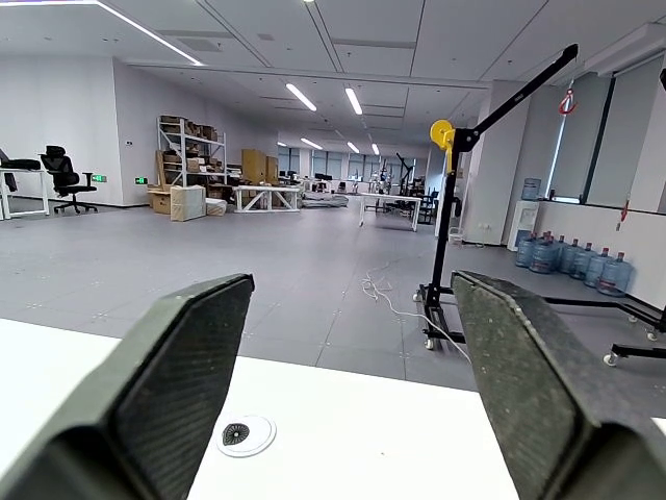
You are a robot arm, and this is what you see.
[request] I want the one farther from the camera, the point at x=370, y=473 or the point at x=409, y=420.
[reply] The point at x=409, y=420
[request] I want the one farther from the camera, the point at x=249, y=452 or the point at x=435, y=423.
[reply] The point at x=435, y=423
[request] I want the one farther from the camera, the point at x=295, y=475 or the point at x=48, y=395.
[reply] The point at x=48, y=395
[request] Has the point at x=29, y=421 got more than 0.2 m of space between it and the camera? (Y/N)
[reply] Y
